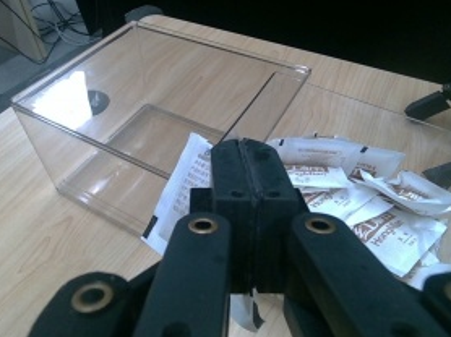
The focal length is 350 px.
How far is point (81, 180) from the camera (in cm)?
29.3
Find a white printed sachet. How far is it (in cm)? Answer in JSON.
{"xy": [412, 193], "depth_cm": 26.0}
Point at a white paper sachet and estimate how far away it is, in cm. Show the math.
Position in the image: (398, 234)
Edges: (383, 214), (422, 253)
Size in pixels = √((422 − 383)² + (253 − 214)²) = 55 px
Actual size ≈ 3.5 cm
Depth = focal length × actual size / size in pixels = 350 × 3.5 / 55 = 22.3 cm
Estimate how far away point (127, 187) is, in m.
0.255
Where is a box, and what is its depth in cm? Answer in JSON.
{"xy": [158, 86], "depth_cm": 41.1}
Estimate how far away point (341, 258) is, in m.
0.062
